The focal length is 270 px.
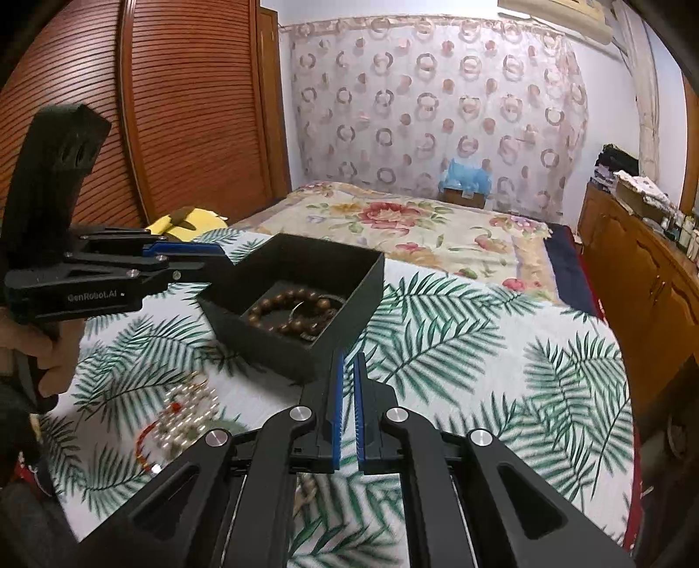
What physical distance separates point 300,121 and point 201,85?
1383 millimetres

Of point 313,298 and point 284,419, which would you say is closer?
point 284,419

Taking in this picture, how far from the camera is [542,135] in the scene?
125.5cm

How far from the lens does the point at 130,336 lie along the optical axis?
25.2 cm

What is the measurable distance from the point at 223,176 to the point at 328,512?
1251 mm

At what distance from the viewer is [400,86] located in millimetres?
1504

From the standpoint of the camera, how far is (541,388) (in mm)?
176

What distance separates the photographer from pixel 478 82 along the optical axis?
1.267m

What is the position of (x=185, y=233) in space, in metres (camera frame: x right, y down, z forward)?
(-0.466, -0.175, 0.659)

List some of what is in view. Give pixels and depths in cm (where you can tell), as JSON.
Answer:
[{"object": "box", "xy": [279, 350], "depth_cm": 18.2}, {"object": "bracelet", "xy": [271, 306]}, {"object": "pearls", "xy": [188, 414], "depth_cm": 17.8}, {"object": "red bead strand", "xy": [139, 443]}]

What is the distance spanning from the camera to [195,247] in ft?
0.539

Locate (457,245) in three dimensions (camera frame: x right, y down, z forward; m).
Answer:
(0.410, -0.187, 0.946)

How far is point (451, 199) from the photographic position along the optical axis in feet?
5.452

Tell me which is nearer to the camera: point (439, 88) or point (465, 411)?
point (465, 411)

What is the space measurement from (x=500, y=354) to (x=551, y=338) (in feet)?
0.233

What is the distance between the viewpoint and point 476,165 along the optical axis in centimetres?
166.6

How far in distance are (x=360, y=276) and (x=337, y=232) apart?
810mm

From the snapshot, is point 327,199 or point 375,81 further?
point 375,81
